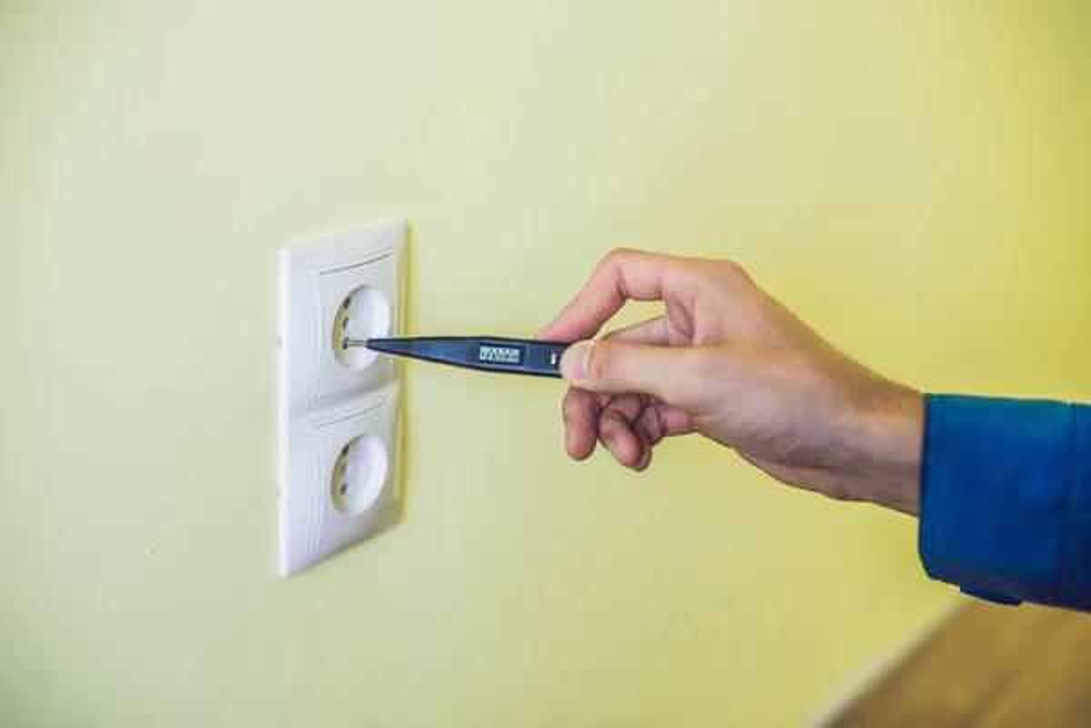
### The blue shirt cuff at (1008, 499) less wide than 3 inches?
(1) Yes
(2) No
2

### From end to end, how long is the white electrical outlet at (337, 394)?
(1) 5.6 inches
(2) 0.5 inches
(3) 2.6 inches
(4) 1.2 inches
1

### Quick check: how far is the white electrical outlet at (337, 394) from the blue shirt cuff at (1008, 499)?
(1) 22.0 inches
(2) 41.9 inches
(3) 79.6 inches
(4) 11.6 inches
4

